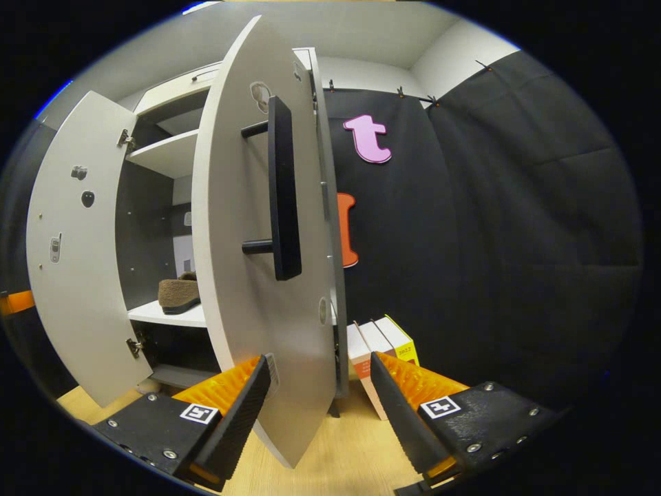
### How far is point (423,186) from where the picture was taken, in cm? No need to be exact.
85 centimeters from the camera.

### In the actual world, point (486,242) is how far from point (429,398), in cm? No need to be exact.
roughly 87 centimeters

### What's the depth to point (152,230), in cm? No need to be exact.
50 centimeters, roughly.

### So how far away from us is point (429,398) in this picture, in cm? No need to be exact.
8 centimeters from the camera.

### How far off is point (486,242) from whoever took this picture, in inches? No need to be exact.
Its depth is about 28 inches.

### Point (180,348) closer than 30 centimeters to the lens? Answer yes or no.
No

